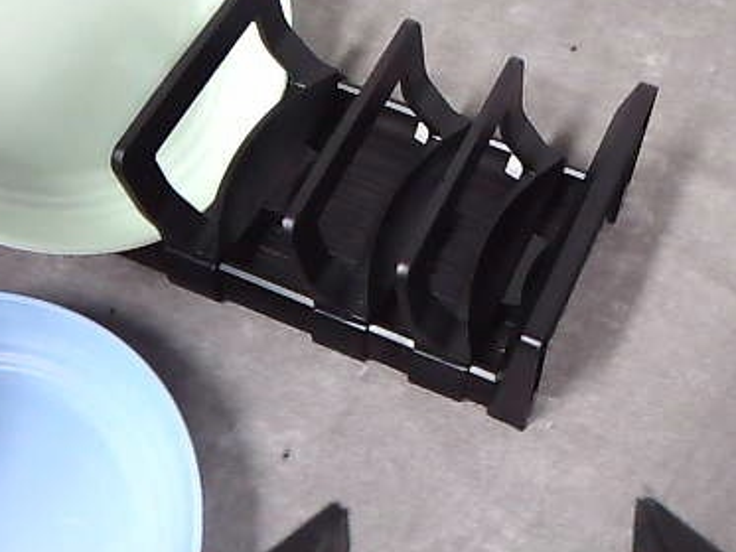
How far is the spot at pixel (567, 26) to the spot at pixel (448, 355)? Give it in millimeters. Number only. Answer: 197
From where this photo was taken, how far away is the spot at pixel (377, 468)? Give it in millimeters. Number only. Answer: 342
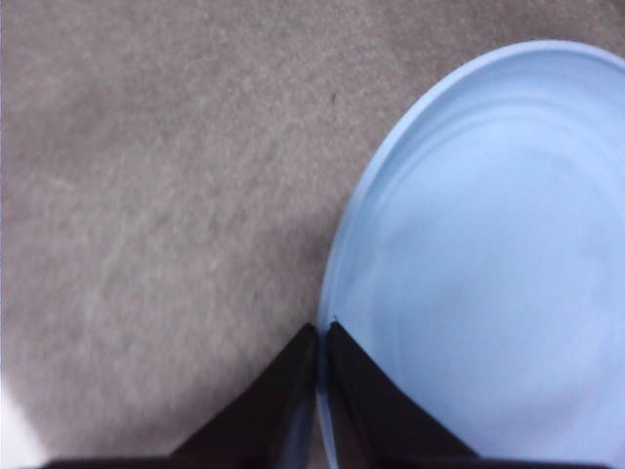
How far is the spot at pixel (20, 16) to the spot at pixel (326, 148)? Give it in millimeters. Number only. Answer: 110
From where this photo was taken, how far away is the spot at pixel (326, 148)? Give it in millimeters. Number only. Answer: 167
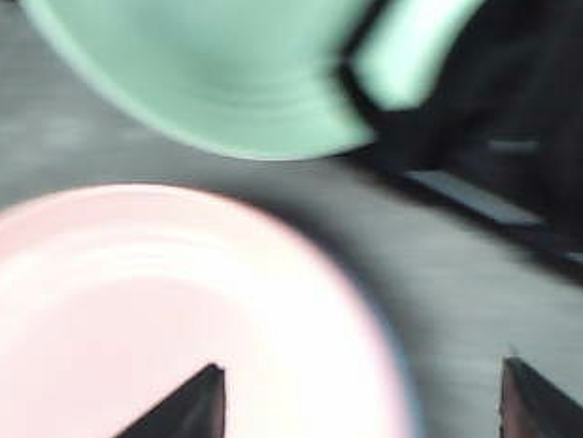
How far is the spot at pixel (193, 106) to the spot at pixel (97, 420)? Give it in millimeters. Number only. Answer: 126
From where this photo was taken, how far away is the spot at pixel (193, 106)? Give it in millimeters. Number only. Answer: 289
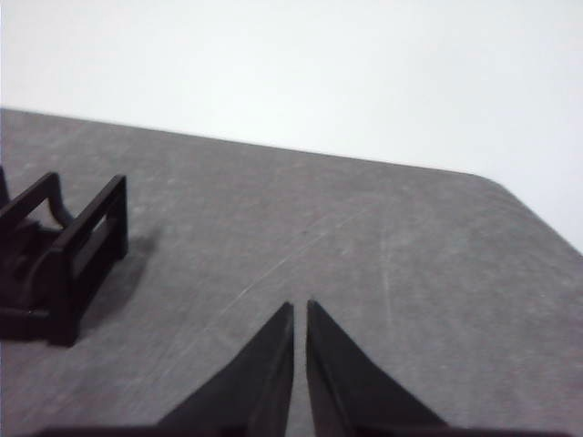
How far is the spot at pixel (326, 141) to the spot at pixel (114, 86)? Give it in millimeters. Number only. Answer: 360
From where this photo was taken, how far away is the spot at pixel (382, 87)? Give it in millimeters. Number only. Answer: 677
